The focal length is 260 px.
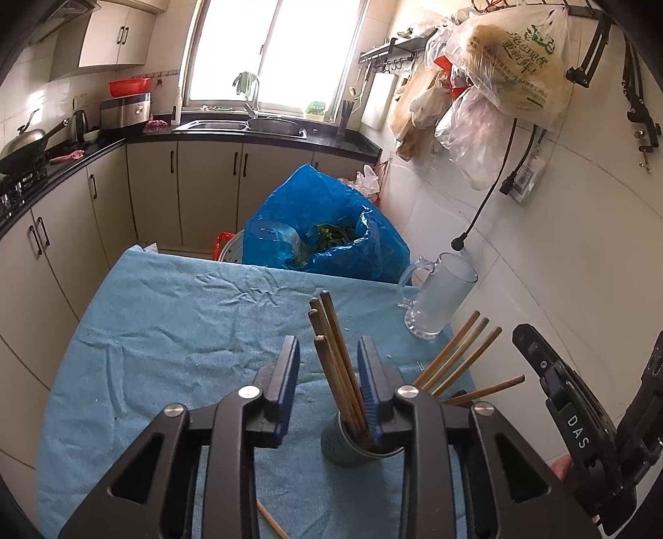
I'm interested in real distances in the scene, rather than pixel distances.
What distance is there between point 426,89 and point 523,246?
61.1 centimetres

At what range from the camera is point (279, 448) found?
25.4cm

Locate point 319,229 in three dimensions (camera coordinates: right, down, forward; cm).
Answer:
(-2.9, -14.6, 76.8)

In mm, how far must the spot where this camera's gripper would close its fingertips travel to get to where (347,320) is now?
319

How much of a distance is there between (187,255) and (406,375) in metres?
1.53

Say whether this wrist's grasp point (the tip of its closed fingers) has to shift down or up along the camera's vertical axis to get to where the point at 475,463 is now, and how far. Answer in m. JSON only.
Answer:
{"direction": "down", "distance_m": 0.018}

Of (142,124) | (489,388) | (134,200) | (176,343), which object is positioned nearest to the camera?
(489,388)

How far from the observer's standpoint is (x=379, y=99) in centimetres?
117.7

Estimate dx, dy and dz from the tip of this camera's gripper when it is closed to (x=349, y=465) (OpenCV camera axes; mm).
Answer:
(25, 189, 112)

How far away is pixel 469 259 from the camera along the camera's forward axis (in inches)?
23.46

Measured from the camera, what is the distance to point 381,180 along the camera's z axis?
118.7 centimetres

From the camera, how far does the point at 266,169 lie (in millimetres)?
1227

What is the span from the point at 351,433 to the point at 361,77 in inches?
70.81

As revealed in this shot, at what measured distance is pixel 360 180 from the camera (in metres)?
1.10

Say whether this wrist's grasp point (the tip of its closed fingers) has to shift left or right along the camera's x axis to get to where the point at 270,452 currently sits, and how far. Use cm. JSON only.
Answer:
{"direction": "left", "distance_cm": 7.1}

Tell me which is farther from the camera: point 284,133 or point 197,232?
point 197,232

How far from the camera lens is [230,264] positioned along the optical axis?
474mm

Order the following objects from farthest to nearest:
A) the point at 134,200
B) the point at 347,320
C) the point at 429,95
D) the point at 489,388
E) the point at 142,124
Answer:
the point at 134,200
the point at 142,124
the point at 429,95
the point at 347,320
the point at 489,388

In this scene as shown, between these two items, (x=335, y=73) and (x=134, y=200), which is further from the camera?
(x=335, y=73)

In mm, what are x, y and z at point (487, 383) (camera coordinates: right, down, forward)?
(371, 248, 473)

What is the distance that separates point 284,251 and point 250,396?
2.072 ft

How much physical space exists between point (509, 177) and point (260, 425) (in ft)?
2.03

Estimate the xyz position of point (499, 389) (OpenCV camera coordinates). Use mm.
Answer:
(152, 100, 173)

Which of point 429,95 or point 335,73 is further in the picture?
point 335,73

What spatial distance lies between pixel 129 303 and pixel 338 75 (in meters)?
1.86

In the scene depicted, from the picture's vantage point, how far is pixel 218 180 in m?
1.22

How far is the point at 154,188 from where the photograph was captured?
45.86 inches
